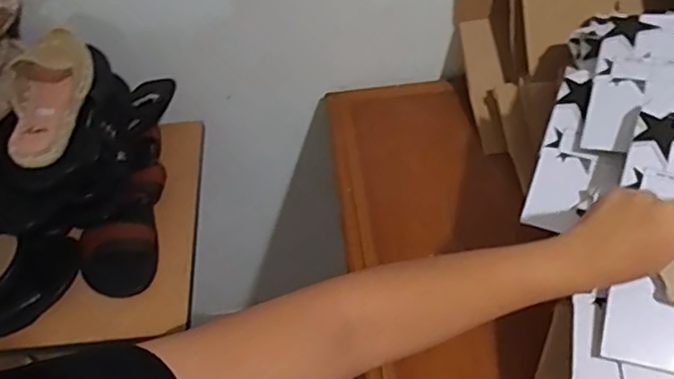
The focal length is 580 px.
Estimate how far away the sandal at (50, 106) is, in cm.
72.7
